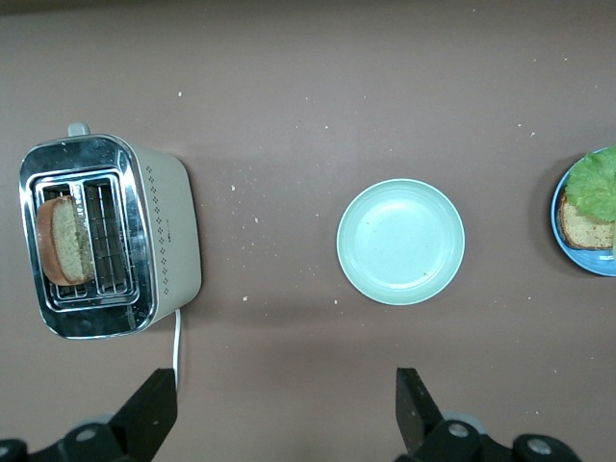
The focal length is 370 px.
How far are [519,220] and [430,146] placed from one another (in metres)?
0.185

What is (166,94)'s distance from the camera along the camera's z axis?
610 millimetres

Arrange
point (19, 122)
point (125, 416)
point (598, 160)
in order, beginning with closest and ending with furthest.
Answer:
1. point (125, 416)
2. point (598, 160)
3. point (19, 122)

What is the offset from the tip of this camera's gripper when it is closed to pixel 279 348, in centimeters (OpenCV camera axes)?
(-4.3, 12.9, 46.3)

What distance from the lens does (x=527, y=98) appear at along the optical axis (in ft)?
1.899

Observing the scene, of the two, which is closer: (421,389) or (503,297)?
(421,389)

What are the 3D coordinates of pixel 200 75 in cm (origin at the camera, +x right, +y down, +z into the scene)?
(-18.0, -26.0, 60.5)

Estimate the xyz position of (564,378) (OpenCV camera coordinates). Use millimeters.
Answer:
(413, 234, 602)

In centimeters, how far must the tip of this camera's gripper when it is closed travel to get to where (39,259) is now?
37.7

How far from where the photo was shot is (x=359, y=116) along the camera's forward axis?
595 millimetres

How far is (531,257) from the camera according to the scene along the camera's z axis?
1.949 ft

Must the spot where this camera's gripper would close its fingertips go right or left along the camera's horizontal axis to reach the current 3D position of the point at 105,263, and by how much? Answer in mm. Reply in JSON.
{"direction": "left", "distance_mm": 244}

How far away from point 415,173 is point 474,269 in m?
0.182

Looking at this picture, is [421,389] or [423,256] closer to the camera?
[421,389]

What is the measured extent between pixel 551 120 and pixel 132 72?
0.679 m

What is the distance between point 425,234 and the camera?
1.949 feet

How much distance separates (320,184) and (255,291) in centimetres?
20.7

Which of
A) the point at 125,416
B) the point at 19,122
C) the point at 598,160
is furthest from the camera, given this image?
the point at 19,122

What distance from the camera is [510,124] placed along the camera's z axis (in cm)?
58.3

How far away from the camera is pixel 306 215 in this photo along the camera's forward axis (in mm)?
610

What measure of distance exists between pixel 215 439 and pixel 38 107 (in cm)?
64.2

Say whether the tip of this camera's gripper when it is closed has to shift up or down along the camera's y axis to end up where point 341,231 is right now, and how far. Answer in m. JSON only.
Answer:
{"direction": "up", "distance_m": 0.068}

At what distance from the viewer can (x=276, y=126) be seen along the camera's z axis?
1.980ft

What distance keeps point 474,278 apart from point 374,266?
0.532 ft

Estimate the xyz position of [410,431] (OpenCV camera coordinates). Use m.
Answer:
(0.034, 0.067, 0.127)

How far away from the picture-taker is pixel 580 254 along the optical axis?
576mm
